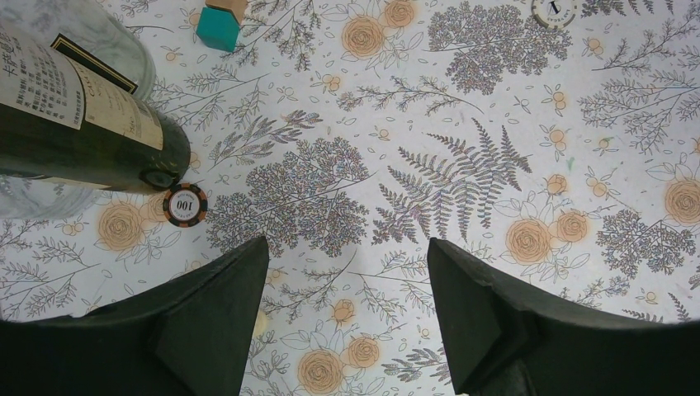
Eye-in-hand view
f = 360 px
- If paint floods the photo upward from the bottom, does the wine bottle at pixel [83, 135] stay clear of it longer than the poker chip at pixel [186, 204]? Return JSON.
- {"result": "yes"}
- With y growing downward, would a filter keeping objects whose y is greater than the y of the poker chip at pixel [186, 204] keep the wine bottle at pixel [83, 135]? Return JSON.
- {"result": "no"}
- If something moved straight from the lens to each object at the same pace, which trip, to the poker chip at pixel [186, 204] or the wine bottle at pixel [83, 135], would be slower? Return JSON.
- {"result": "the poker chip"}
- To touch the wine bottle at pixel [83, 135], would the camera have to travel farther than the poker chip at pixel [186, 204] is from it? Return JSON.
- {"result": "no"}
